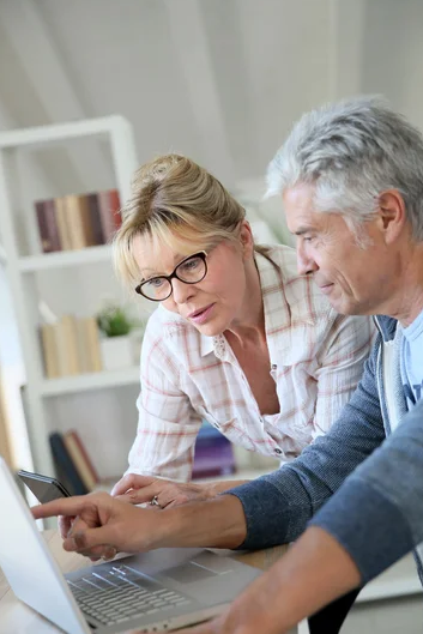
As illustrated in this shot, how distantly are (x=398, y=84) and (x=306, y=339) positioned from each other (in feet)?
12.2

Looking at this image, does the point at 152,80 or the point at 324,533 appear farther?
the point at 152,80

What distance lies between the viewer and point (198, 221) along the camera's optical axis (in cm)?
175

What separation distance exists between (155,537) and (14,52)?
3.53 metres

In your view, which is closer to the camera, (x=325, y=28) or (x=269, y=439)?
(x=269, y=439)

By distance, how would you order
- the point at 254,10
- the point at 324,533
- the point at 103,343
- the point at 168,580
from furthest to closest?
the point at 254,10, the point at 103,343, the point at 168,580, the point at 324,533

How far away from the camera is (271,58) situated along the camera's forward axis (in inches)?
192

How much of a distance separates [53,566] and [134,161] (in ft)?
8.79

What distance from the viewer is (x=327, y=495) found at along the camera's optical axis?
1.47 m

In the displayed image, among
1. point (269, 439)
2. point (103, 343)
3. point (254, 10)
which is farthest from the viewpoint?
point (254, 10)

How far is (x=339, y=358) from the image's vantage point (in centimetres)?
185

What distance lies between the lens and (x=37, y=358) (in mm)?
3601

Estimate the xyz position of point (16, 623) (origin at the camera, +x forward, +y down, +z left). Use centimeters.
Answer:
(121, 42, 27)

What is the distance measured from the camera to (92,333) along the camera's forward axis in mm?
3674

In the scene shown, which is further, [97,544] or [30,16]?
[30,16]

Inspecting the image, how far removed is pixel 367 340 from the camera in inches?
73.5

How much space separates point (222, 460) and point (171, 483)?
225 cm

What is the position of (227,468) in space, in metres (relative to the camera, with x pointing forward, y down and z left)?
(3.81, 0.65, -0.07)

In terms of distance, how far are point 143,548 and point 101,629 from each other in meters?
0.23

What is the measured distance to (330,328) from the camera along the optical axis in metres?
1.86

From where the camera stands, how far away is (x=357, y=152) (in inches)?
50.7

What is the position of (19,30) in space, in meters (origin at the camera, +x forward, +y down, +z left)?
(4.21, -1.35, 0.90)

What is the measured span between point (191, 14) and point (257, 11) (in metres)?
0.36
